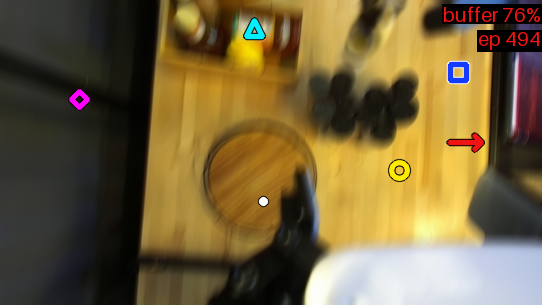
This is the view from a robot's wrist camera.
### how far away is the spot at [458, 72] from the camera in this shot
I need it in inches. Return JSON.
{"value_in": 26.3}

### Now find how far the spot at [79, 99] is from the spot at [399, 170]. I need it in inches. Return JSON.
{"value_in": 29.1}

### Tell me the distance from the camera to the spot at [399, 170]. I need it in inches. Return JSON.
{"value_in": 26.2}

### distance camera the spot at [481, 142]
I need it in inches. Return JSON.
{"value_in": 26.1}

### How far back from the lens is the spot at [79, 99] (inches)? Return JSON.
{"value_in": 26.4}

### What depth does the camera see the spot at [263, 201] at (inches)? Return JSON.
{"value_in": 25.4}

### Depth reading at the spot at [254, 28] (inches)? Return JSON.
{"value_in": 22.3}

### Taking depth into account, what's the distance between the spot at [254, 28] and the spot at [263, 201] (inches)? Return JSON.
{"value_in": 13.9}

